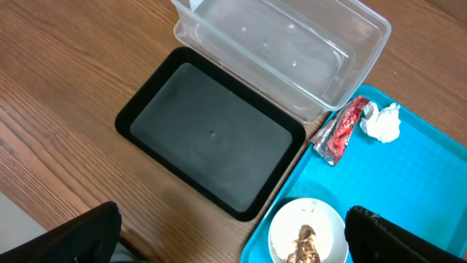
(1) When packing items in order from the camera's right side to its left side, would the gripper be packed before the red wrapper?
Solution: no
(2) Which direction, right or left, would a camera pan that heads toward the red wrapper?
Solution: right
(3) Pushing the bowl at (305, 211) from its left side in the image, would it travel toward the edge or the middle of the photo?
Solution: the edge
